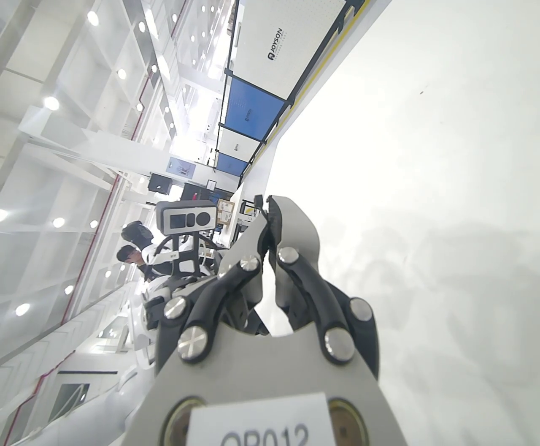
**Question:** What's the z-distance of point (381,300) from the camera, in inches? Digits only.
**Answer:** 7.3

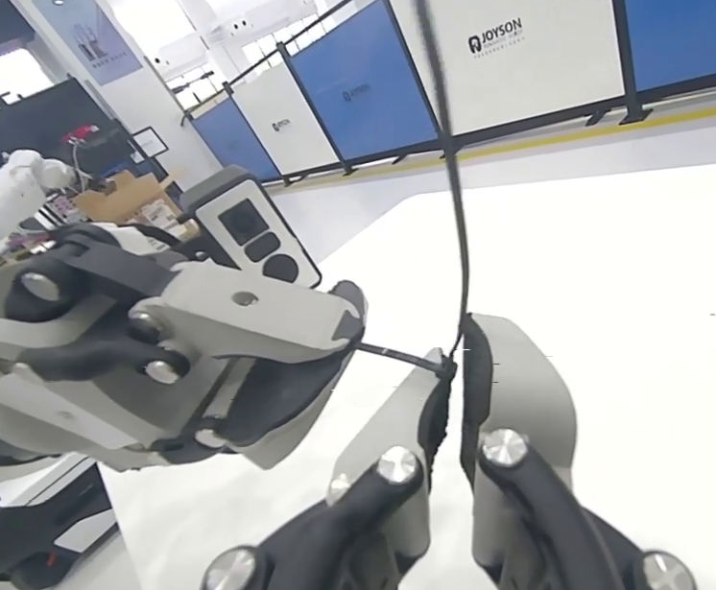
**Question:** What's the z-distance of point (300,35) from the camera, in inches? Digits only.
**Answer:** 141.7

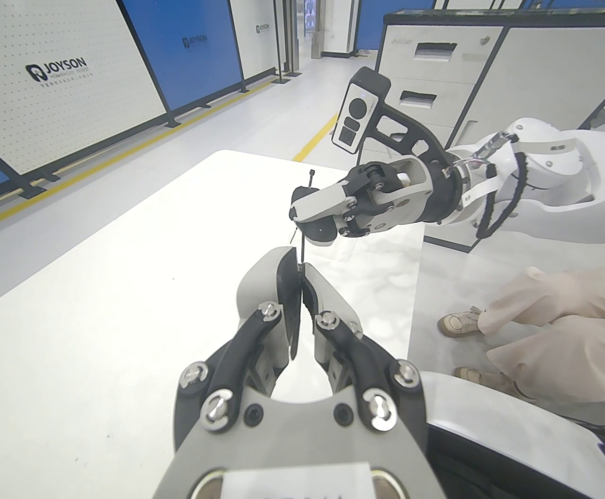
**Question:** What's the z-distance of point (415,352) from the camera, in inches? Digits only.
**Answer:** 34.5

